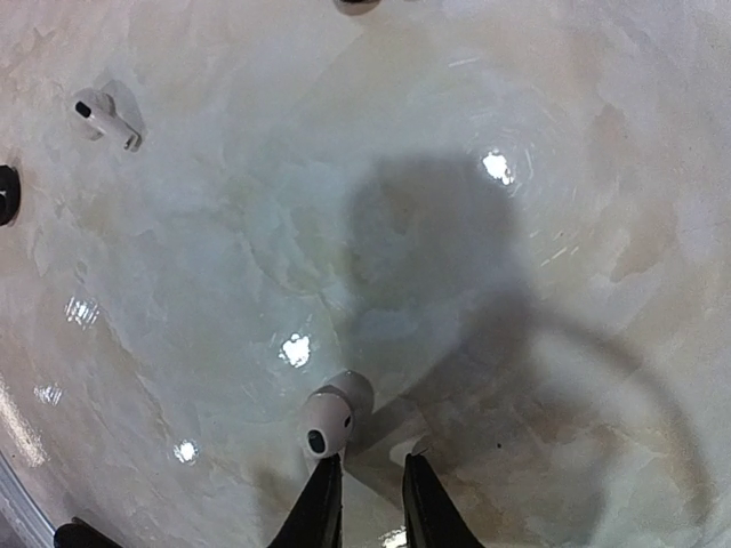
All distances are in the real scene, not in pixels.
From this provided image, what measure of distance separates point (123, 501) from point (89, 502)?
0.041 metres

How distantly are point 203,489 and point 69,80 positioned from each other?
0.161 metres

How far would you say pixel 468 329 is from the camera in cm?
8.6

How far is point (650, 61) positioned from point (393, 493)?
0.428 feet

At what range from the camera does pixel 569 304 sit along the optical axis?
0.080 metres

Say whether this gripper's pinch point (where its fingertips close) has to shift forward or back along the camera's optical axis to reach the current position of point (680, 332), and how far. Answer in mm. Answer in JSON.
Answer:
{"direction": "back", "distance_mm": 20}

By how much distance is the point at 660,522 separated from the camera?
0.079 metres

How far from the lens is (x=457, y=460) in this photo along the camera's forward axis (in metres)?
0.091

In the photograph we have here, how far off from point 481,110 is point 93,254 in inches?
5.03

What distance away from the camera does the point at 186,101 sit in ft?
0.310

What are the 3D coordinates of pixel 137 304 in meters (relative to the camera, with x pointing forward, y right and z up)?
(0.109, -0.073, -0.010)

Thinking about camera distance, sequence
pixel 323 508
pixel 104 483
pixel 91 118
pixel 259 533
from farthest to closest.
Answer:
pixel 104 483, pixel 259 533, pixel 91 118, pixel 323 508

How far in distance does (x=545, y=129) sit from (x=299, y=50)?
61mm

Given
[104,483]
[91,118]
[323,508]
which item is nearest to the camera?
[323,508]

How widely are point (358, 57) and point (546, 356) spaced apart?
3.25 inches

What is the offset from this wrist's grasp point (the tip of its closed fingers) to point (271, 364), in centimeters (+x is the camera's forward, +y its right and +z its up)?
(0.6, -2.7, 2.8)

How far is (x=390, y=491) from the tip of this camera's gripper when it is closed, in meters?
0.011

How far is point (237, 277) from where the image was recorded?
0.098 metres

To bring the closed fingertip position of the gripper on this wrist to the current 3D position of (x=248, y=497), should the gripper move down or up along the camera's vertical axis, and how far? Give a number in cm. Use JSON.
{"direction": "down", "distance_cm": 2.2}

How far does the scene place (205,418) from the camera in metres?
0.109

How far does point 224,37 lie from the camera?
0.089 meters

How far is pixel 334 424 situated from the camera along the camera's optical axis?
85 millimetres

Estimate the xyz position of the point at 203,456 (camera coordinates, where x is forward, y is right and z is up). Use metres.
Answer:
(0.112, -0.055, -0.061)

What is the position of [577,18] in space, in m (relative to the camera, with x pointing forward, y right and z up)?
(0.068, 0.049, 0.059)

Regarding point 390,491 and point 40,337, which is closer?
point 390,491

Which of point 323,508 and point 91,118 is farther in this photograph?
point 91,118

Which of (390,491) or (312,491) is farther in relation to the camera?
(390,491)
